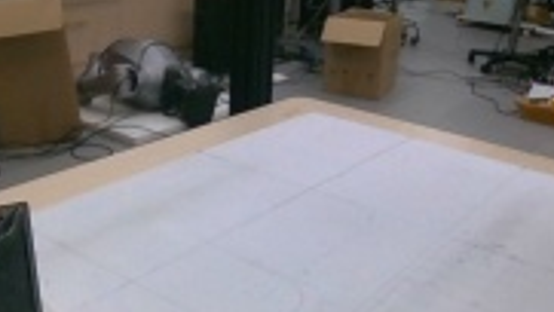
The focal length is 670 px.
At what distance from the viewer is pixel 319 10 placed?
13.152 ft

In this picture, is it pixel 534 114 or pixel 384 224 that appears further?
pixel 534 114

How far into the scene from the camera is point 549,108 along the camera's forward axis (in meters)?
2.982

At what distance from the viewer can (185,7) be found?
3.509m

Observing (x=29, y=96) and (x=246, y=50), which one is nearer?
(x=246, y=50)

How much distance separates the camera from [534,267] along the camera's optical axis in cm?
46.6

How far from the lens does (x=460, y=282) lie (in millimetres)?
439

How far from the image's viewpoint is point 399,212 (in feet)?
1.766

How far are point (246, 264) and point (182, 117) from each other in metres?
2.217

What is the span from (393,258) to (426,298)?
2.13 inches

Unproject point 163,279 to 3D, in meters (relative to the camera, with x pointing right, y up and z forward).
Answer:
(-0.072, -0.080, 0.423)

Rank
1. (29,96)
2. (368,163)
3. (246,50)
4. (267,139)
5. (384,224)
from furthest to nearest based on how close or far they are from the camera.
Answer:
(29,96)
(246,50)
(267,139)
(368,163)
(384,224)

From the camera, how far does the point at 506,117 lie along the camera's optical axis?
3070 mm

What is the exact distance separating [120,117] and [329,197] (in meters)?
2.188

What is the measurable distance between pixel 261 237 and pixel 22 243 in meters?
0.402

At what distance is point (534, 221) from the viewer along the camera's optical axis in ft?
1.758

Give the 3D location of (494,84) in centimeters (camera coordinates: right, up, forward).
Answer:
(120.6, 39.5, 368.3)

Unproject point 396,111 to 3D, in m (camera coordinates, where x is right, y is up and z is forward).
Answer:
(0.554, 0.202, 3.085)

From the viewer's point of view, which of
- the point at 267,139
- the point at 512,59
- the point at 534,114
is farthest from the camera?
the point at 512,59

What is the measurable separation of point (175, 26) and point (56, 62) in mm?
1239

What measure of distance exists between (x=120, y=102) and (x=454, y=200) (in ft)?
7.436

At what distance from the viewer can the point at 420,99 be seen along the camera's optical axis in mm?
3296

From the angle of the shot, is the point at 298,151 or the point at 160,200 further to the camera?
the point at 298,151
